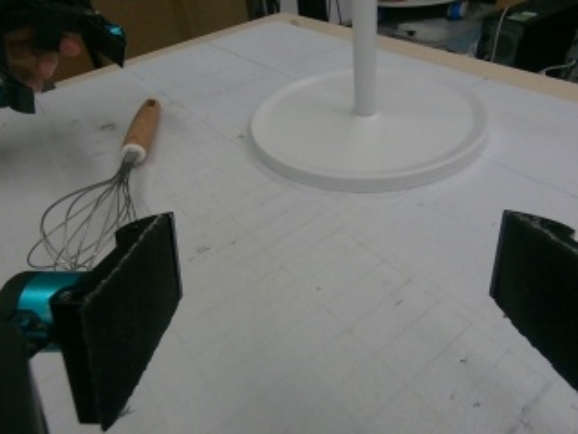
Distance from camera to the whisk: does it exceed 8 in? Answer none if you can't see it.
yes
